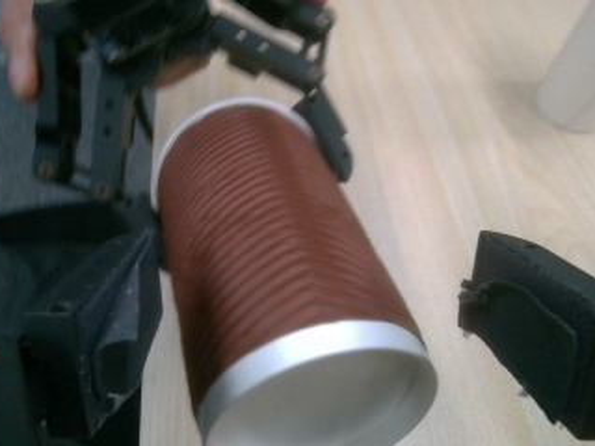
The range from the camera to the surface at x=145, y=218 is 163mm.
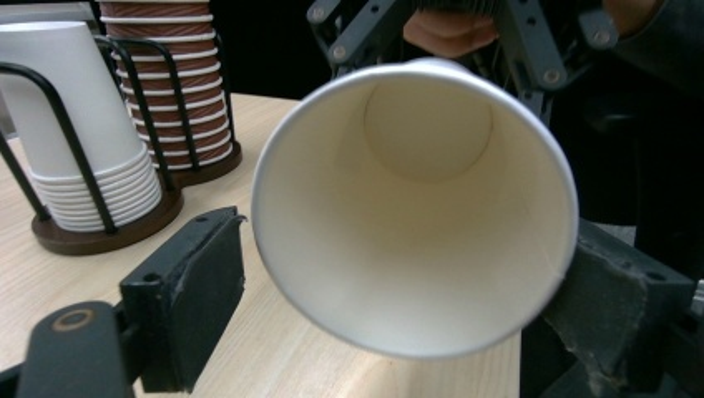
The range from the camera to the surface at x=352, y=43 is 141mm.
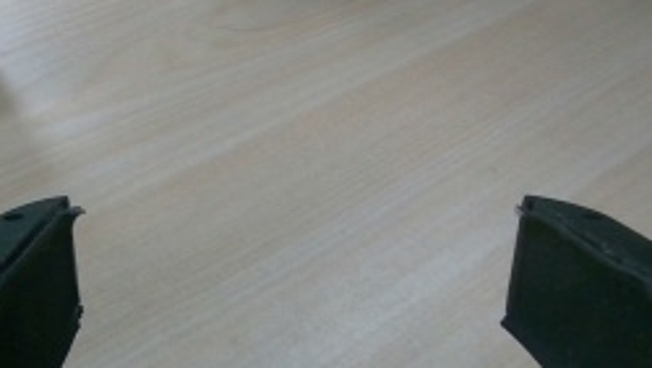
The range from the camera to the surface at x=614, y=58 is 244mm.
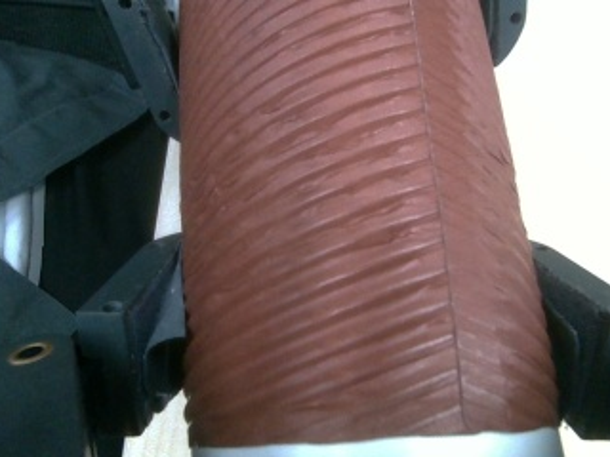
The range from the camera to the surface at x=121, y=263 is 236mm.
